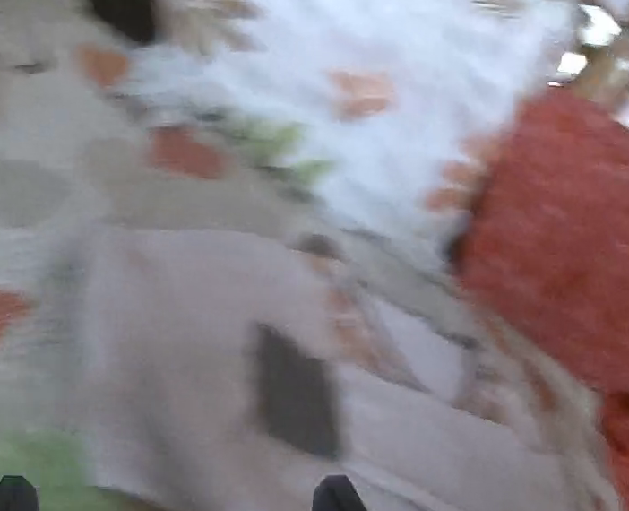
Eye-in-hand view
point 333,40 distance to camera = 0.54 meters.
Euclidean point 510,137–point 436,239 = 0.18 meters.
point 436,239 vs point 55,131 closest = Point 55,131.
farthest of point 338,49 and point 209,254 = Point 338,49.
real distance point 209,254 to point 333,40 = 0.29 meters.
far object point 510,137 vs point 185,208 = Point 510,137.
